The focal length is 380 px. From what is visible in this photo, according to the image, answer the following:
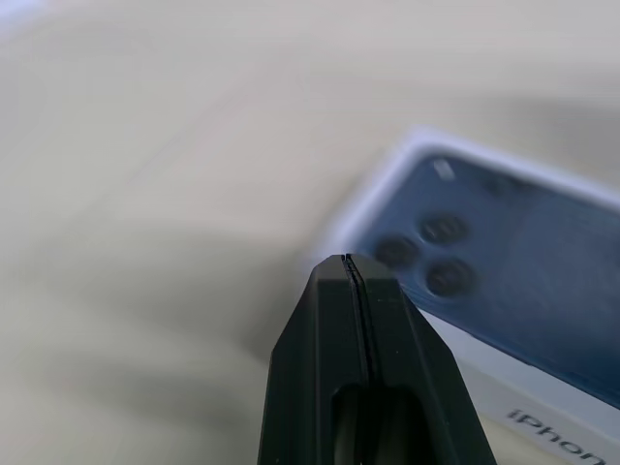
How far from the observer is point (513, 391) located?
0.092 metres

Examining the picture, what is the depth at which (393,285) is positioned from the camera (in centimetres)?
7.4

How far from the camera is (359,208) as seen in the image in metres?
0.137

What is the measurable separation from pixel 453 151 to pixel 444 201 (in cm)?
2.8

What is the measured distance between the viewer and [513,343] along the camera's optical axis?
0.098 m

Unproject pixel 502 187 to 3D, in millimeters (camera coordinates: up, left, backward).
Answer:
(17, -69, -135)

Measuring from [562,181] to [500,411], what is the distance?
87mm

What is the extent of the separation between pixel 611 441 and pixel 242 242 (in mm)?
122

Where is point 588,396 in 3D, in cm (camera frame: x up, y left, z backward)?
(-3.9, -6.6, -9.0)

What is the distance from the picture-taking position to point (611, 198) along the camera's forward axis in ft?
0.421

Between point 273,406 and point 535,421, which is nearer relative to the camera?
point 273,406

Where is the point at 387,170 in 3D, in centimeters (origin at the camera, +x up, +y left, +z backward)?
(2.5, -3.0, -14.7)

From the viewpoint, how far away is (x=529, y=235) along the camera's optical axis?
0.121m

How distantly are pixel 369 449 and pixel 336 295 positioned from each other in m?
0.026

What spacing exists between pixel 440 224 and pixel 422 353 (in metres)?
0.072

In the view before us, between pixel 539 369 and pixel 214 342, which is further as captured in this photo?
pixel 214 342

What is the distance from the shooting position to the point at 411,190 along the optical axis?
13.7 centimetres

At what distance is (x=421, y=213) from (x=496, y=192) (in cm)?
2.9

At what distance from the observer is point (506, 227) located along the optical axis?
0.124m

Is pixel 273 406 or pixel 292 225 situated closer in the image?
pixel 273 406

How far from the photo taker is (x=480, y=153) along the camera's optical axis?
148 mm

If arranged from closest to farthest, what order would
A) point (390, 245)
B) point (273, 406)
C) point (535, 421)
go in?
point (273, 406)
point (535, 421)
point (390, 245)

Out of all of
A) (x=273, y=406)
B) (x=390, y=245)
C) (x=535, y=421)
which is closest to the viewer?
(x=273, y=406)
